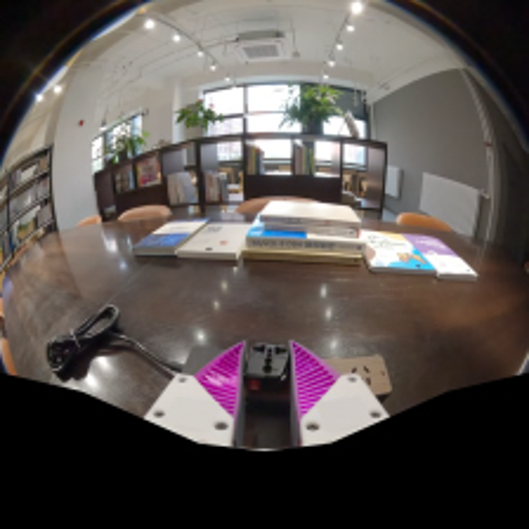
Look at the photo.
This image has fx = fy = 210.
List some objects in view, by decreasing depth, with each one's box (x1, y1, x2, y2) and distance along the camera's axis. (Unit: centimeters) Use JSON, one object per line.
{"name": "white radiator", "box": [385, 165, 401, 198], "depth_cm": 390.9}
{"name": "green potted plant", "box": [106, 128, 149, 163], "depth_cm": 159.1}
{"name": "green potted plant", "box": [175, 99, 224, 130], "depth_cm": 155.4}
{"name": "green potted plant", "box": [279, 85, 342, 135], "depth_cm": 127.6}
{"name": "orange chair", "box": [118, 205, 172, 222], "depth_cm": 97.6}
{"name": "orange chair", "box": [236, 196, 316, 215], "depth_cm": 86.4}
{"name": "orange chair", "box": [397, 213, 453, 231], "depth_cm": 79.4}
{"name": "book", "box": [132, 220, 208, 255], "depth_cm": 55.2}
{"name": "book", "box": [177, 222, 250, 260], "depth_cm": 53.5}
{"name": "book", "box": [260, 201, 361, 229], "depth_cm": 48.6}
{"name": "book", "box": [361, 229, 435, 274], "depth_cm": 47.0}
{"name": "book", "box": [243, 248, 364, 264], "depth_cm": 46.3}
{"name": "book", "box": [246, 217, 366, 253], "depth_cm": 45.1}
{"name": "book", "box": [264, 222, 361, 239], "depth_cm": 44.1}

